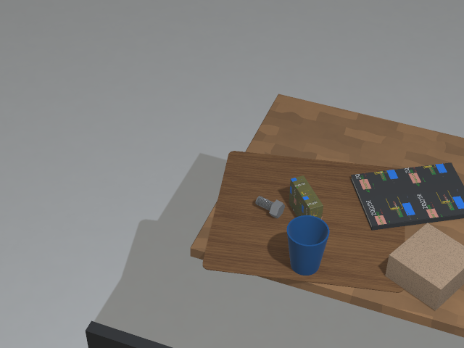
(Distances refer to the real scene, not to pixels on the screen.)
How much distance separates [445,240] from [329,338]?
863mm

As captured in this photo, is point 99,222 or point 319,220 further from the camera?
point 99,222

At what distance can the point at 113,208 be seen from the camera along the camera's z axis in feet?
9.15

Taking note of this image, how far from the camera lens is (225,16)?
3620mm

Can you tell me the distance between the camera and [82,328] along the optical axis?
2.44 meters

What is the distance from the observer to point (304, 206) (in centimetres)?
170.6

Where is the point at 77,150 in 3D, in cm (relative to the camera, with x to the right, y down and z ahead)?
(-53.0, -8.1, 299.4)

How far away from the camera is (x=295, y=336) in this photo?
2423mm

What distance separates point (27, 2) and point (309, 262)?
247.7 cm

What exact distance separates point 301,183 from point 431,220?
272 mm

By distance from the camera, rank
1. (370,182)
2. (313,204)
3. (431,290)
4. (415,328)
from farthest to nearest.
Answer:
1. (415,328)
2. (370,182)
3. (313,204)
4. (431,290)

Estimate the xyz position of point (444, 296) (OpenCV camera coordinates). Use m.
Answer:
(0.386, 0.222, 1.581)

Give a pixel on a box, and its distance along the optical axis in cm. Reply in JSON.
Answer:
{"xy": [428, 266], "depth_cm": 158.4}

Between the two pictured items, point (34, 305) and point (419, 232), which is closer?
point (419, 232)

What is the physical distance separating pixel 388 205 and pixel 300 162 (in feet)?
0.73

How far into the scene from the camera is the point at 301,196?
1707mm

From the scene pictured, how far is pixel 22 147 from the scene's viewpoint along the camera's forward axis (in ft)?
9.86

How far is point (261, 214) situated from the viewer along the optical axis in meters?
1.77

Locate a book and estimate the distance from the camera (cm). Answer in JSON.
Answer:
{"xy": [410, 196], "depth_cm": 178.9}
